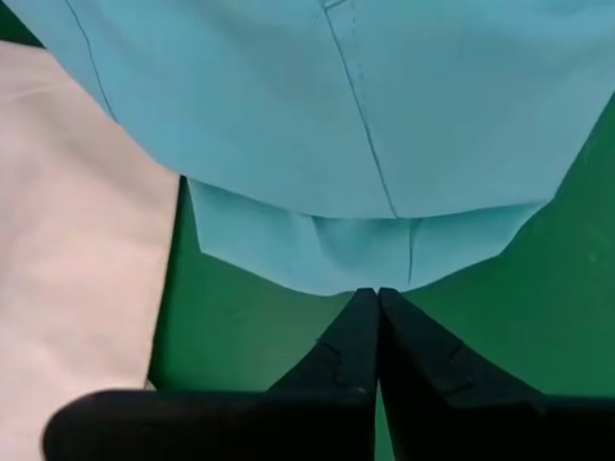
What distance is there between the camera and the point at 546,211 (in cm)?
16.5

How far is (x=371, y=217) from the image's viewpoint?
159 millimetres

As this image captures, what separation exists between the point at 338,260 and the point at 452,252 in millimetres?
47

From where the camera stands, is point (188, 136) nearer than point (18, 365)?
Yes

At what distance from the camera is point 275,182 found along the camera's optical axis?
0.159m

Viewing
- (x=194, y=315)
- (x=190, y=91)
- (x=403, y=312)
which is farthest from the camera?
(x=194, y=315)

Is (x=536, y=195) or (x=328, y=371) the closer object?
(x=328, y=371)

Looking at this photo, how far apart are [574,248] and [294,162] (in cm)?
11.9

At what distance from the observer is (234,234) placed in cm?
17.9

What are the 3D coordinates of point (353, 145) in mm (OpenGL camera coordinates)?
(16, 29, -144)

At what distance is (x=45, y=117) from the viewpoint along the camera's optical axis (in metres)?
0.202

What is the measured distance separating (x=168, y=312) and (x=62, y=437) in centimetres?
17.4

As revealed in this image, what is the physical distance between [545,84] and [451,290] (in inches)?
3.46

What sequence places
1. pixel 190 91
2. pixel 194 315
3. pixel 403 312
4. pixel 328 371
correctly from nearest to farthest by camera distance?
pixel 328 371, pixel 403 312, pixel 190 91, pixel 194 315

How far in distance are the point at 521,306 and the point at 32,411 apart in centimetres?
24.5

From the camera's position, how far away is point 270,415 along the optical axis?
0.035 m

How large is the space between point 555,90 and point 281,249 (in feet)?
0.382

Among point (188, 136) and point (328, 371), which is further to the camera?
point (188, 136)

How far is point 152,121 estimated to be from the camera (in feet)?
0.518

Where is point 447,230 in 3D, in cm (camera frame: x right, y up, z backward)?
(5.7, 0.0, -16.7)

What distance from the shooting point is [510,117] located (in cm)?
13.9

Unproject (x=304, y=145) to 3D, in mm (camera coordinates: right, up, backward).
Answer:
(-1, 30, -148)

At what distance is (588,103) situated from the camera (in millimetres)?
143
